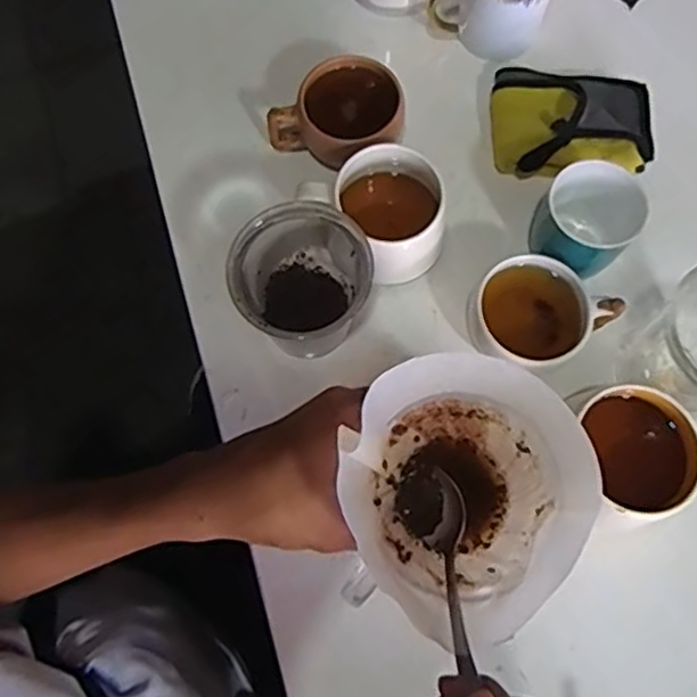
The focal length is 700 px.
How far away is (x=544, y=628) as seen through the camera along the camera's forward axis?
48.5cm

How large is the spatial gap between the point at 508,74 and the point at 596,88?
7.0cm

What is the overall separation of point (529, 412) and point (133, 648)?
11.32 inches

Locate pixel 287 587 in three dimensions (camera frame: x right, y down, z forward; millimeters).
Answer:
(-41, 155, 484)

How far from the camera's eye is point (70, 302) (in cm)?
166.0

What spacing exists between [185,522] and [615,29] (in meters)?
0.545

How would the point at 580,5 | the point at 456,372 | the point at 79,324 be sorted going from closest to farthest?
the point at 456,372 → the point at 580,5 → the point at 79,324

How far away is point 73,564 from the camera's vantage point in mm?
404

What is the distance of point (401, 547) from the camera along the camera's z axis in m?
0.350

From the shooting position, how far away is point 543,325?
507 millimetres

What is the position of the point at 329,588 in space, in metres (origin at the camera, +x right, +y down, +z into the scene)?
(-0.013, 0.155, 0.484)

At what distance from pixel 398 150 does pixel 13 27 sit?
1.422m

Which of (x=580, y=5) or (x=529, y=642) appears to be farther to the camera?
(x=580, y=5)

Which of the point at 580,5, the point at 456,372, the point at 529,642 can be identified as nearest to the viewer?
the point at 456,372

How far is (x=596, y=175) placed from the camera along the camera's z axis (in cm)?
47.5

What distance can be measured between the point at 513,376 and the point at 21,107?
1.545 m

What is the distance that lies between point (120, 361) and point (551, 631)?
1.473 metres

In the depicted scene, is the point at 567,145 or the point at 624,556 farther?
the point at 567,145

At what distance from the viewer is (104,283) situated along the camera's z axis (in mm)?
1680

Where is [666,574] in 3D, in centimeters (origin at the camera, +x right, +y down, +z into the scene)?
(20.6, 14.4, 48.3)

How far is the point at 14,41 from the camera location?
1.510 m

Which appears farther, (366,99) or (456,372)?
(366,99)

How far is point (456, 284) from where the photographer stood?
54.3 cm
